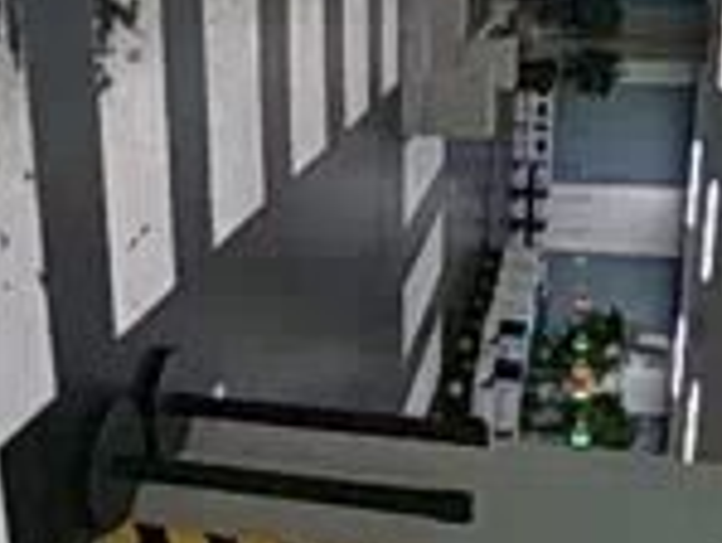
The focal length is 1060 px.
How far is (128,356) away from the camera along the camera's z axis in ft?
8.782

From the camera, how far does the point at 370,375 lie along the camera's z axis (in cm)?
611.6

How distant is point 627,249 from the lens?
1436.4 cm

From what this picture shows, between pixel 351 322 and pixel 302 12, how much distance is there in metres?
1.880

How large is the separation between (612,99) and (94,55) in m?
12.421

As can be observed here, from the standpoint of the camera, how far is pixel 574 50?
13.955 metres

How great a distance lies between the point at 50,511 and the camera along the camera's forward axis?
7.586ft

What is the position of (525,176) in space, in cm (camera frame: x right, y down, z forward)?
(214.7, -128.9, 1445.8)

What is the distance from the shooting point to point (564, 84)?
46.184 feet

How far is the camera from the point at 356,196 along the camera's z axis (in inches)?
210.39

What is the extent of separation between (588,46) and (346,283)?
957.5 centimetres

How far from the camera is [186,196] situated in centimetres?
301.2

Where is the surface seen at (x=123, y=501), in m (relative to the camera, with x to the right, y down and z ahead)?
(-0.596, 0.572, 2.595)

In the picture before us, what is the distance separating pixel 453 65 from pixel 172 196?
4.773 meters

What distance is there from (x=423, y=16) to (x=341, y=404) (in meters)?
2.757

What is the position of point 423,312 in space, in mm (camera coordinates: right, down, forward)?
(451, 306, 8253)

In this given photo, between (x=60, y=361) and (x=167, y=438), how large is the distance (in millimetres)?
699

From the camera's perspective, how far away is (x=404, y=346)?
7.296 m
